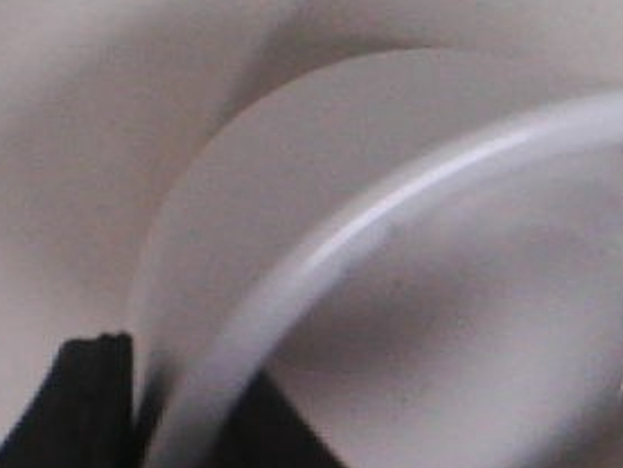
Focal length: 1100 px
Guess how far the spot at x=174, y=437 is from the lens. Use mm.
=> 97 mm
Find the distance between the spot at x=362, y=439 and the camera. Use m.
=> 0.188 m
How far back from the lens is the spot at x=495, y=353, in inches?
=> 7.4 in
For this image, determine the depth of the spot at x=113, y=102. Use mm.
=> 177 mm
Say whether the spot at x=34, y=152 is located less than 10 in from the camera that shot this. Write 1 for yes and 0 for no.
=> 1
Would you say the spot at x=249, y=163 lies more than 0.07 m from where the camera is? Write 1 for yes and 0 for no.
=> 1
